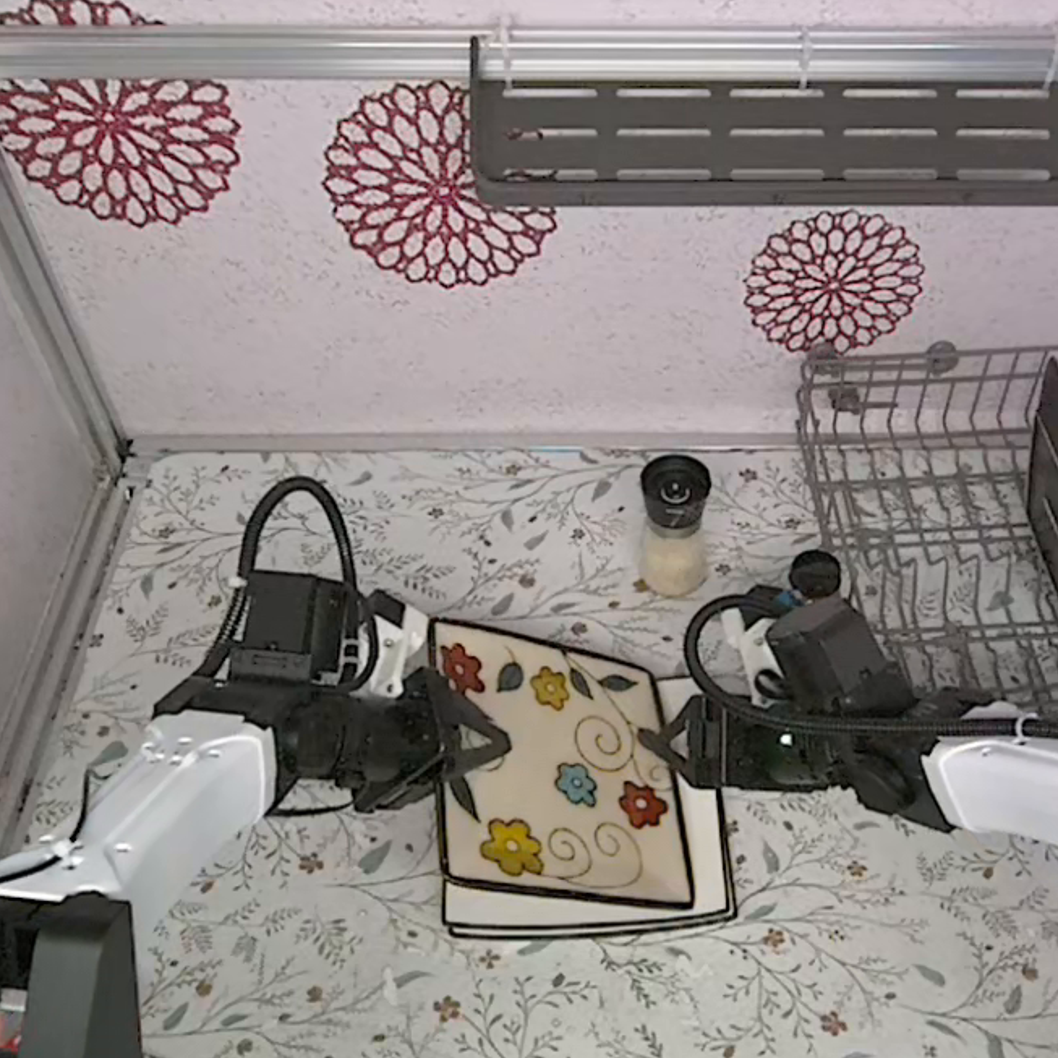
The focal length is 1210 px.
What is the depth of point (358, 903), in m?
0.922
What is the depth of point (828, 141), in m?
0.961
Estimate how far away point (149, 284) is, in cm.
112.1
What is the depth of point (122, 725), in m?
1.024
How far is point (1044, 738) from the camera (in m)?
0.629
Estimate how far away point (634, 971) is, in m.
0.888
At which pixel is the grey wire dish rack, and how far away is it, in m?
(917, 451), 1.234 m
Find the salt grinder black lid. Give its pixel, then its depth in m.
(678, 488), 1.042 m
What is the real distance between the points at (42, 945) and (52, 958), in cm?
0.7
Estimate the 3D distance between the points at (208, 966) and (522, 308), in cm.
63.9
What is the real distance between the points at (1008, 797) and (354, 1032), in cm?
50.6
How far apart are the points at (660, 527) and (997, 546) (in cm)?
34.2
